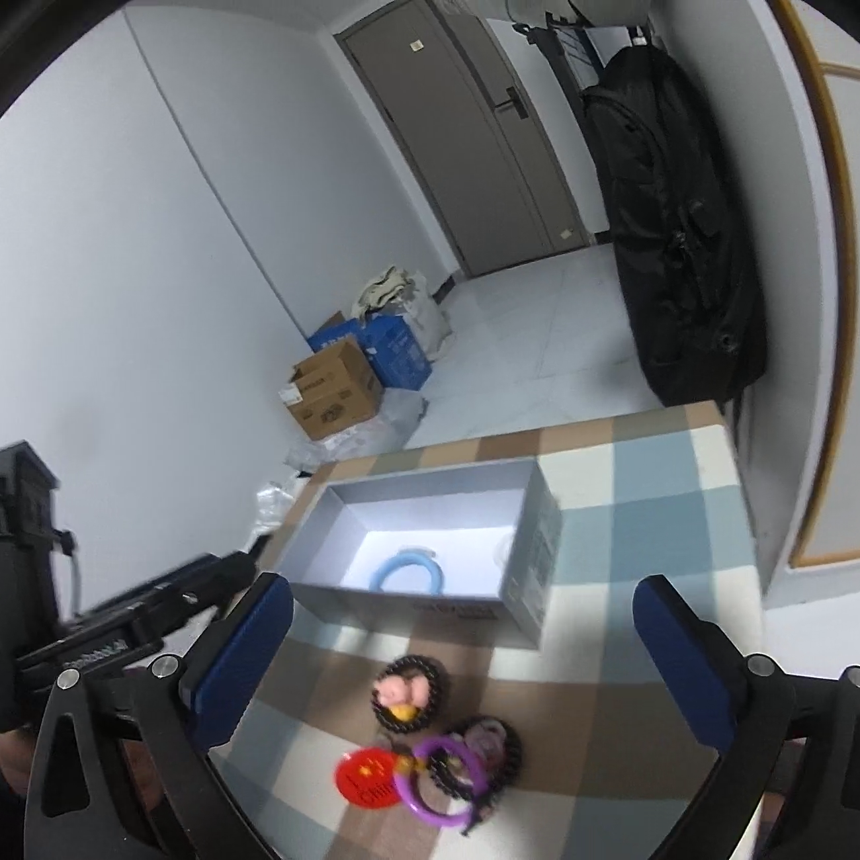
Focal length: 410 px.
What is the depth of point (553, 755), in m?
0.16
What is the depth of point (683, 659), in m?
0.07
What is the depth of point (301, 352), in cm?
135.2
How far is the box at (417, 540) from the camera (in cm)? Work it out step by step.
True size ≈ 11.2 cm
Edge pixels: (406, 635), (427, 469)
Size in pixels = √((427 − 406)² + (635 − 469)²) = 167 px
Depth = focal length × true size ÷ size in pixels = 410 × 11.2 ÷ 167 = 27.5 cm
